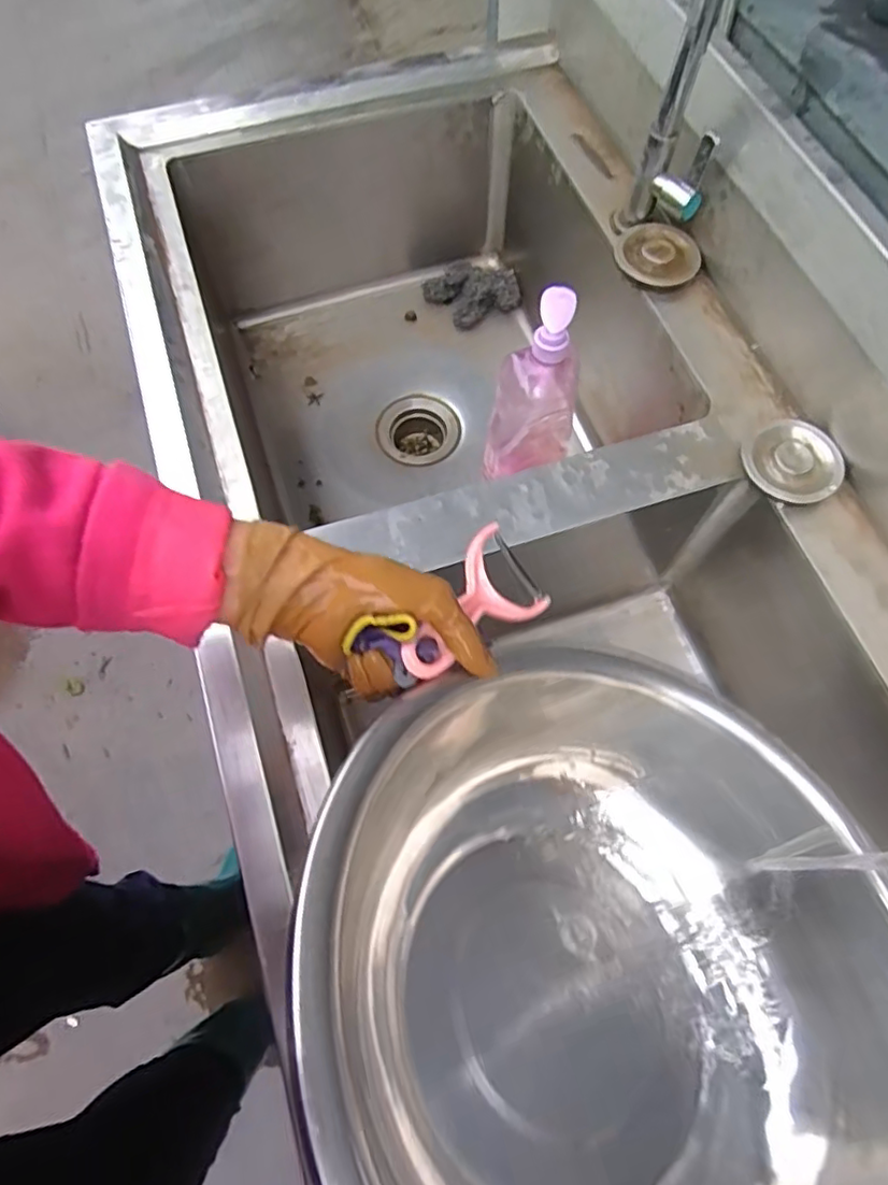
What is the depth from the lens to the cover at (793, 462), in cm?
56.0
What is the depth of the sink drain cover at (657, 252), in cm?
65.6
